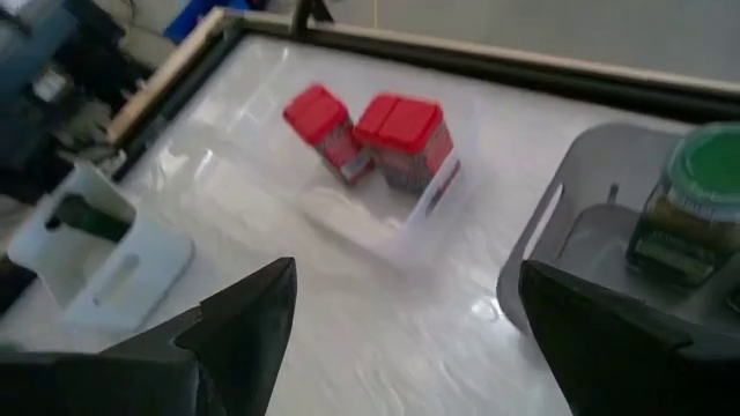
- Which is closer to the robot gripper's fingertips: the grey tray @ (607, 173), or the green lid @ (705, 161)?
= green lid
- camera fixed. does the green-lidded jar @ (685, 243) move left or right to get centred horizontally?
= left
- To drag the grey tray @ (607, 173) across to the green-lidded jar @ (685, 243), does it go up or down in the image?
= down
